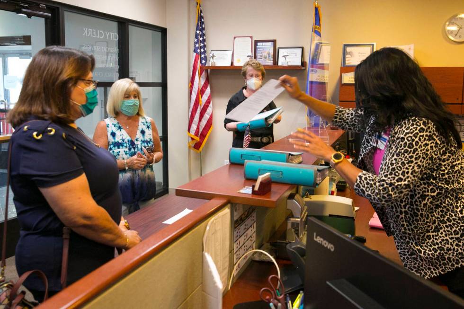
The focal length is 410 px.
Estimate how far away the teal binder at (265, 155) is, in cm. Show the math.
Edge pixels: (229, 155), (300, 158)
Actual span ≈ 35.8 cm
Span in the image = √((300 − 229)² + (158 − 155)²) = 71 px
Depth = focal length × actual span ÷ span in the image = 410 × 35.8 ÷ 71 = 206.7 cm
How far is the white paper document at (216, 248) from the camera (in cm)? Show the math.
Edge pixels: (223, 208), (223, 290)
Actual span ≈ 27.8 cm
Span in the image = 290 − 208 = 82 px
Depth = focal length × actual span ÷ span in the image = 410 × 27.8 ÷ 82 = 139.0 cm
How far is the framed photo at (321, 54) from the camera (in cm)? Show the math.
Edge pixels: (320, 41), (320, 64)
Actual span ≈ 26.4 cm
Span in the image = 64 − 41 = 23 px
Depth = focal length × actual span ÷ span in the image = 410 × 26.4 ÷ 23 = 470.6 cm
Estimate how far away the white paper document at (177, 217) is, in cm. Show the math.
Edge pixels: (165, 224), (190, 209)
Actual span ≈ 14.2 cm
Span in the image = √((190 − 165)² + (224 − 209)²) = 29 px
Depth = focal length × actual span ÷ span in the image = 410 × 14.2 ÷ 29 = 200.8 cm
